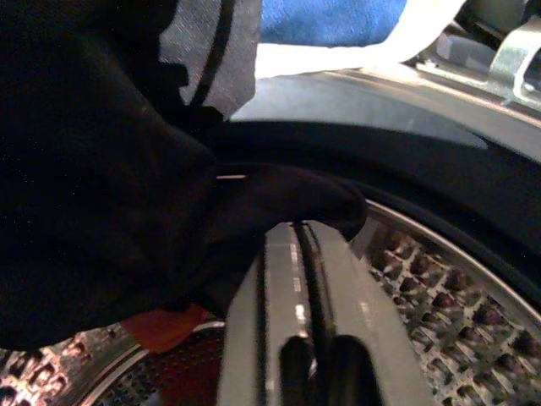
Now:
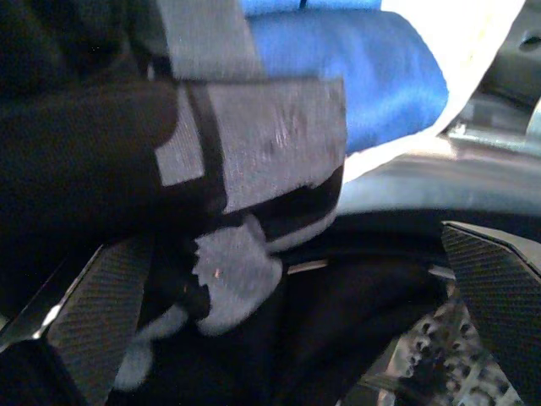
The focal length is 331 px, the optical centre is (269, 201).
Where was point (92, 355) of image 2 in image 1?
on the gripper
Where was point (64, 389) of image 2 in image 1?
on the gripper
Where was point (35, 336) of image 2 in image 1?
out of view
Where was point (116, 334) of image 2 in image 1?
on the gripper
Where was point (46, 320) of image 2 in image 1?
on the gripper
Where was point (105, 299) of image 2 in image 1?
on the gripper
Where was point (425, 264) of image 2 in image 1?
[356, 185]
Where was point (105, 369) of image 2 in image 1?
on the gripper
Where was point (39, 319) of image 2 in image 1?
on the gripper
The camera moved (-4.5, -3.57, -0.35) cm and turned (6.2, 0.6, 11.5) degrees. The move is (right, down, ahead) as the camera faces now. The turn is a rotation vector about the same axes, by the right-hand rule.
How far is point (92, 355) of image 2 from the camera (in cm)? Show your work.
Same point in image 1: it moves with the camera, so can't triangulate
Estimated depth ≈ 6.4 cm
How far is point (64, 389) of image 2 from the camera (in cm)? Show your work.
Same point in image 1: it moves with the camera, so can't triangulate
Estimated depth ≈ 5.7 cm
